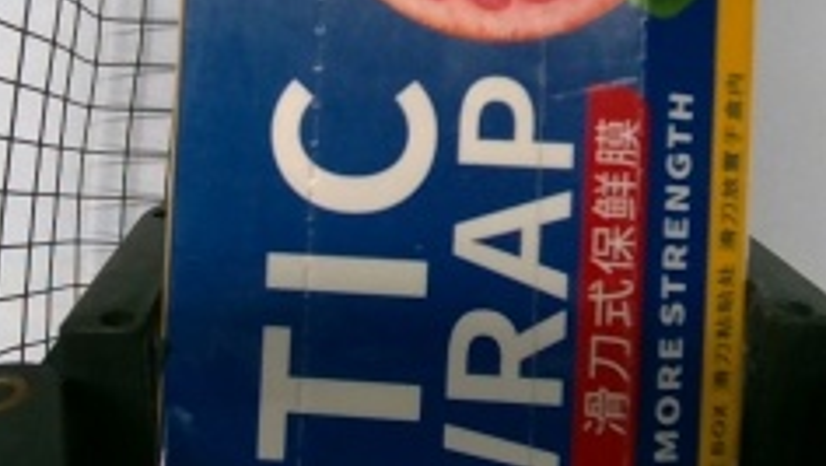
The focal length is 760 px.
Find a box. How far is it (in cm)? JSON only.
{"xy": [467, 113], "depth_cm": 5.8}
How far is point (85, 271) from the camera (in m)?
0.226
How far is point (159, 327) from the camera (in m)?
0.066
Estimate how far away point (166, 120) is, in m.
0.222
